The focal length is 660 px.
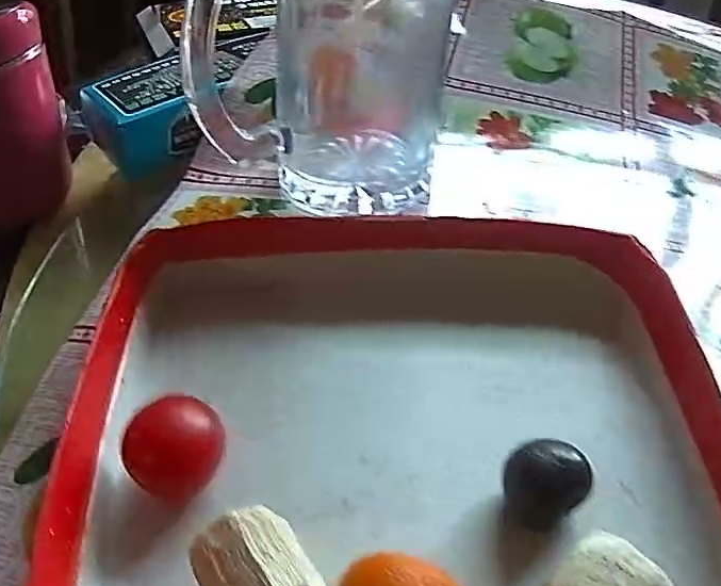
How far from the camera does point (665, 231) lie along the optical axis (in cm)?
32.1

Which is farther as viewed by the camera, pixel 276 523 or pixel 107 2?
pixel 107 2

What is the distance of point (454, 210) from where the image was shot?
0.33 metres

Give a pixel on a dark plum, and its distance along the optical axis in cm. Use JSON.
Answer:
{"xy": [545, 482], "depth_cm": 17.9}

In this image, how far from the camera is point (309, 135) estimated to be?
0.985 feet

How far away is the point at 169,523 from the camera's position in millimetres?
190

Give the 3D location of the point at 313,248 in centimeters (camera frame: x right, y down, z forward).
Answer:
(-1.9, -1.8, 26.7)

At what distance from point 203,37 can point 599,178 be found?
8.94 inches

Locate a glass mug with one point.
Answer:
(357, 45)

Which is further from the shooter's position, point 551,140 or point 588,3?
point 588,3

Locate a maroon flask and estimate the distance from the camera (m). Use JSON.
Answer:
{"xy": [7, 114], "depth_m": 0.346}

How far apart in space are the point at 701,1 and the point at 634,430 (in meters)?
1.47

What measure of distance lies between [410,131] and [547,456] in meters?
0.18

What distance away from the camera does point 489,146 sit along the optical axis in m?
0.38

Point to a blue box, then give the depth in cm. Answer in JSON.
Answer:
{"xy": [144, 114], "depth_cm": 34.4}

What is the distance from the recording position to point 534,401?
0.23m

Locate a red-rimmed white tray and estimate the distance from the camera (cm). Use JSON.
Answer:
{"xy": [64, 524], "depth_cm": 16.8}

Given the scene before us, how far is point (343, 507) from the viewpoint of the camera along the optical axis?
0.638 ft

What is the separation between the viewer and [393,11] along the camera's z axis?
0.26 meters

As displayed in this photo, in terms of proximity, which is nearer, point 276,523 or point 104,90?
point 276,523

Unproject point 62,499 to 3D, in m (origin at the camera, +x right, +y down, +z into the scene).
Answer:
(-0.090, 0.053, 0.172)

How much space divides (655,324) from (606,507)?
8.5 centimetres
